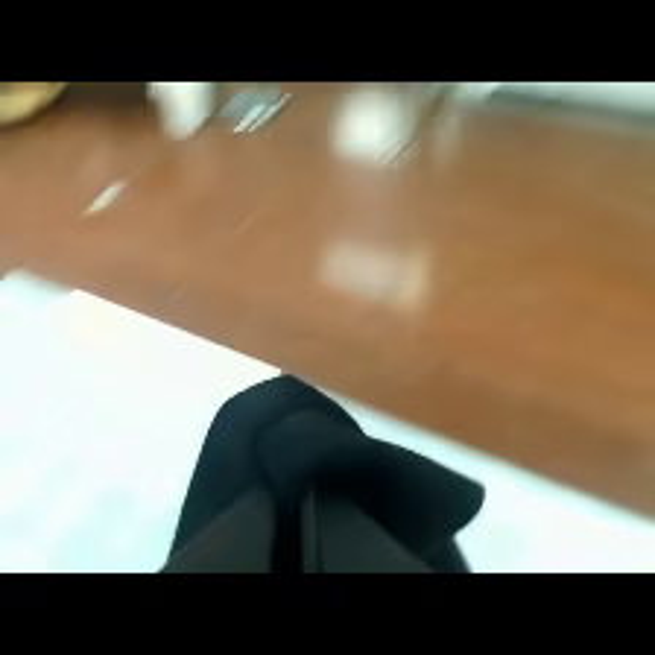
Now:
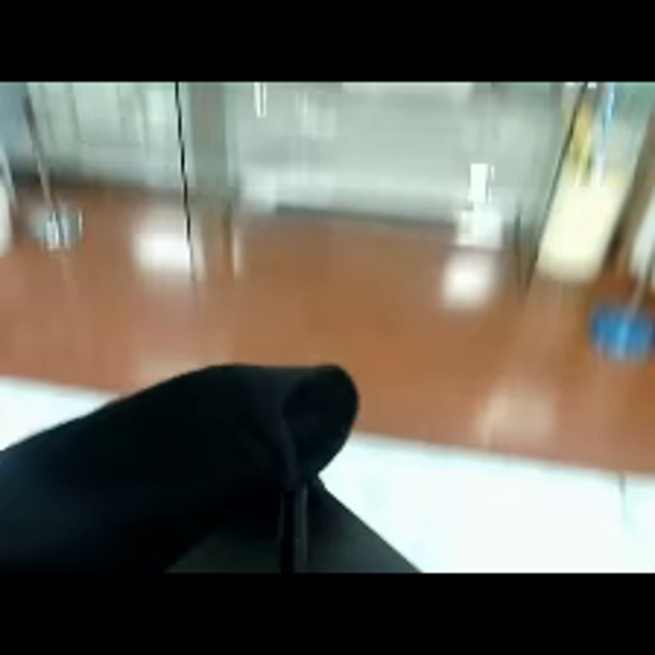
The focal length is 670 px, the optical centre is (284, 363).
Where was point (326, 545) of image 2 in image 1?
on the gripper
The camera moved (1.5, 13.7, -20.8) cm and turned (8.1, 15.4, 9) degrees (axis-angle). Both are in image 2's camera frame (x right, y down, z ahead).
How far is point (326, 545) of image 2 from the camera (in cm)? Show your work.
Match in image 1: it moves with the camera, so can't triangulate
Estimated depth: about 14.6 cm
